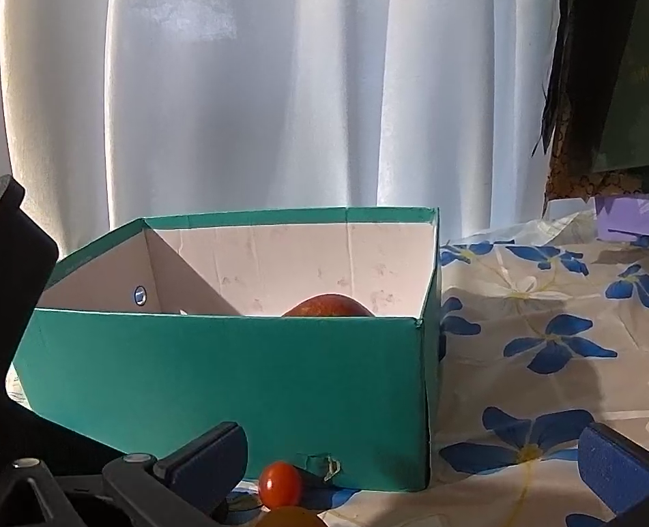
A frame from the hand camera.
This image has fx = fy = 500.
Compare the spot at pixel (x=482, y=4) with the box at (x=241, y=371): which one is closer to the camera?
box at (x=241, y=371)
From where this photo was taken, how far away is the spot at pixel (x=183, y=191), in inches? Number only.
24.1
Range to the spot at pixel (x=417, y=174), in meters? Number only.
0.628
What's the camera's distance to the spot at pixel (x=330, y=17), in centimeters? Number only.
55.7
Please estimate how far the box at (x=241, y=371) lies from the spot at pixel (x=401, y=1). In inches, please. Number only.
19.4
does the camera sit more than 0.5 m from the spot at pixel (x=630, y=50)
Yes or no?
no
